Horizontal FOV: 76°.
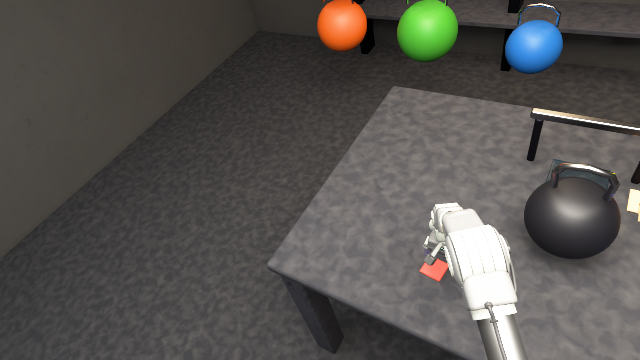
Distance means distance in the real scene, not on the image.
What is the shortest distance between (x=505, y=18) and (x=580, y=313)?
2266 mm

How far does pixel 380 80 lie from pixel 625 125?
2287mm

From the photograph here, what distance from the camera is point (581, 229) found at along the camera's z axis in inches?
42.62

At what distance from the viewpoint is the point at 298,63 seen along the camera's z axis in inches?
151.28

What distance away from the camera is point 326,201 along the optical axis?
158.8cm

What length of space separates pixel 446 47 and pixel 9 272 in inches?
125.87

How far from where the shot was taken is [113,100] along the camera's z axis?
10.808ft

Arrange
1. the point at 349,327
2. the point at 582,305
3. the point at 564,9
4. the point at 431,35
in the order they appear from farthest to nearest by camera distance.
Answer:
the point at 564,9 > the point at 431,35 > the point at 349,327 > the point at 582,305

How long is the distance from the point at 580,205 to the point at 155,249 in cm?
237.7

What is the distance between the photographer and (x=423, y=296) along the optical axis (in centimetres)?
125.1

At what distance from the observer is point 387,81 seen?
336.0 cm

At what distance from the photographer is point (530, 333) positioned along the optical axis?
1118 mm

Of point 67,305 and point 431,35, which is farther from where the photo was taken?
point 67,305

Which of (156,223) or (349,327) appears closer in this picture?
(349,327)

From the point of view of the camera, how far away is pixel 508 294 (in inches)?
26.35

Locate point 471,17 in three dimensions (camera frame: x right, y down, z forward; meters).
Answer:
(1.060, -1.137, 2.873)

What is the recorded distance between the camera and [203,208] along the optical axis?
9.224 feet

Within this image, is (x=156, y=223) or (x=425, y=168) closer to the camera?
(x=425, y=168)

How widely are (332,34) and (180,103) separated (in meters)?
1.788

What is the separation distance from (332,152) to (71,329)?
1.936 metres

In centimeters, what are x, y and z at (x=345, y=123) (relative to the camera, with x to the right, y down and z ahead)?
(19.3, -42.8, 310.9)

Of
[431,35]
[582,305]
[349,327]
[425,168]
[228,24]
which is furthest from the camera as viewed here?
[228,24]

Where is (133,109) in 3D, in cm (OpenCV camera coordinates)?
(-157.3, -59.5, 346.3)
